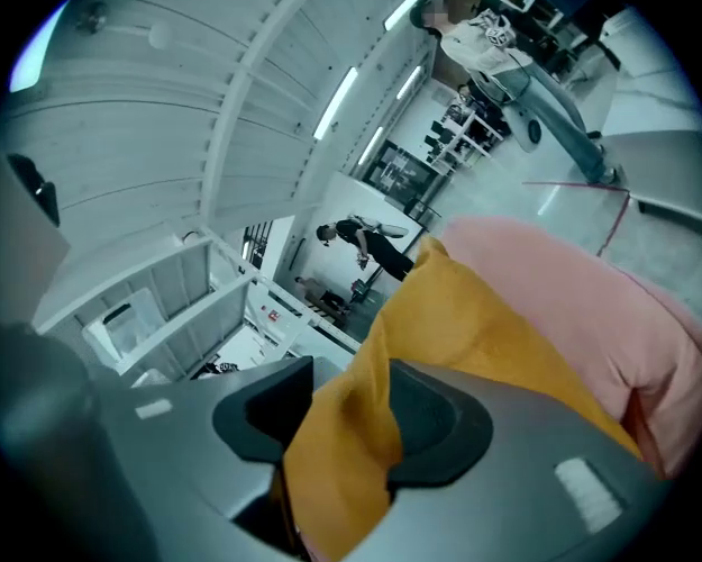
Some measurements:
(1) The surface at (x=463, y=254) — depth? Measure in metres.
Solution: 0.202 metres
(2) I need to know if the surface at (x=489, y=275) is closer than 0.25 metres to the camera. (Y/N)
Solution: Y
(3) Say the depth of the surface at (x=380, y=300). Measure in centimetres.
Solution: 438.6 centimetres
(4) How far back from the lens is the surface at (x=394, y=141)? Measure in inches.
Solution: 161.5 inches
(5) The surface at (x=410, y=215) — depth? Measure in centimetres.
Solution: 362.1 centimetres
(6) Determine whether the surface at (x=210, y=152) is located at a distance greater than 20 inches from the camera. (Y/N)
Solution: Y
